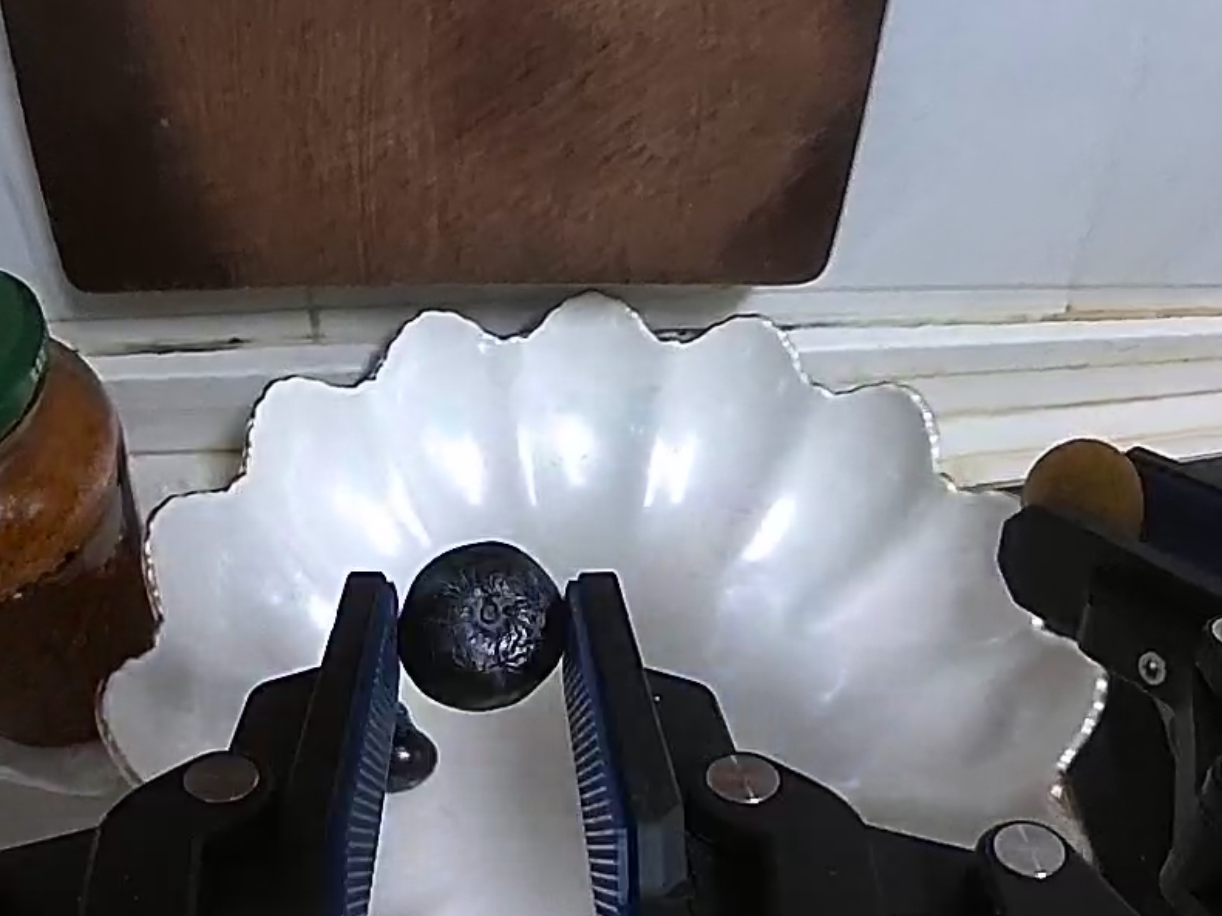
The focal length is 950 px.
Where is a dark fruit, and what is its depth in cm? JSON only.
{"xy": [476, 643], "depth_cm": 11.3}
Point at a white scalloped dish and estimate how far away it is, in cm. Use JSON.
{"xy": [785, 538], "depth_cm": 33.6}
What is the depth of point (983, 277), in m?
0.37
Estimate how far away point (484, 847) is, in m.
0.26
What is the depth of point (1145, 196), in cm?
34.6
